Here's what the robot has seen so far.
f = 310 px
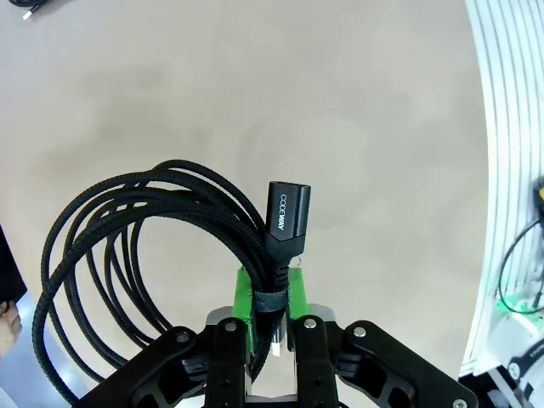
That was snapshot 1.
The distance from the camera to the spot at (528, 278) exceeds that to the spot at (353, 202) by 20.4 centimeters.
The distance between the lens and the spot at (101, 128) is 26.5 centimeters.
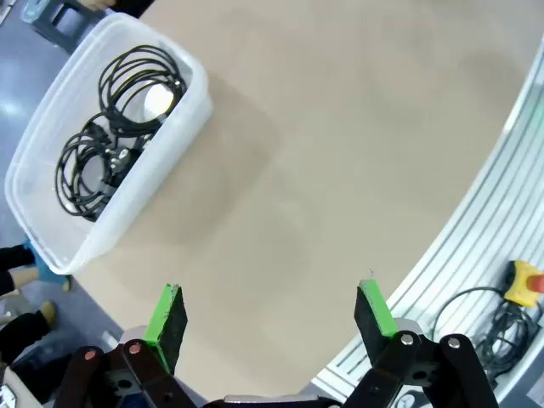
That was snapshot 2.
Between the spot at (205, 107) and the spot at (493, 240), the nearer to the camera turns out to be the spot at (205, 107).
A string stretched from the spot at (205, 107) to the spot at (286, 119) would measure 11.0 centimeters.
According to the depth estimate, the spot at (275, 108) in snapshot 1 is 26.1 centimeters from the camera.
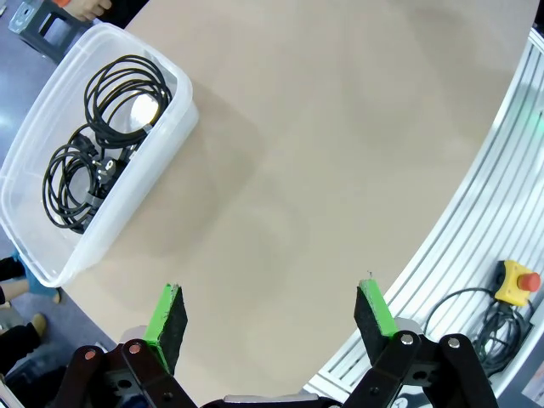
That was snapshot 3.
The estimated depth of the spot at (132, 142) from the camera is 37.0 centimeters.
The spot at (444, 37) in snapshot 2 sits 37.8 centimeters from the camera.
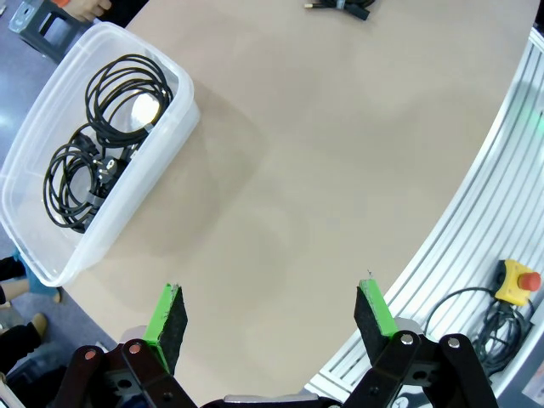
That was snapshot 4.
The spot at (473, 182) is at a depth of 52.3 centimeters.
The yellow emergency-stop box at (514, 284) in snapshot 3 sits 45.6 centimeters from the camera.
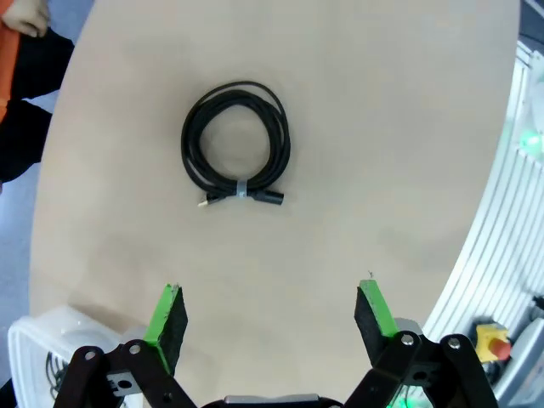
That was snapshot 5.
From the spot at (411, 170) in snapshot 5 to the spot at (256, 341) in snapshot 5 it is 29.8 centimeters.
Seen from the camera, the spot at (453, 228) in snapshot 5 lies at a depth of 35.8 centimeters.
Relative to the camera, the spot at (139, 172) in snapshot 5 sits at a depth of 35.7 centimeters.
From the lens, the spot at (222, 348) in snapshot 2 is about 43.1 centimeters away.
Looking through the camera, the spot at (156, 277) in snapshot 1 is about 31.5 centimeters away.
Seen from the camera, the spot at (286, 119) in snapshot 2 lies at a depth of 41.1 centimeters.
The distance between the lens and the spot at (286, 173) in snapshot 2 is 41.3 centimeters.
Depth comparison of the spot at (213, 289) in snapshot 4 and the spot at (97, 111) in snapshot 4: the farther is the spot at (213, 289) in snapshot 4.
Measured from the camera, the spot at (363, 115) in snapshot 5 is 33.9 centimeters away.
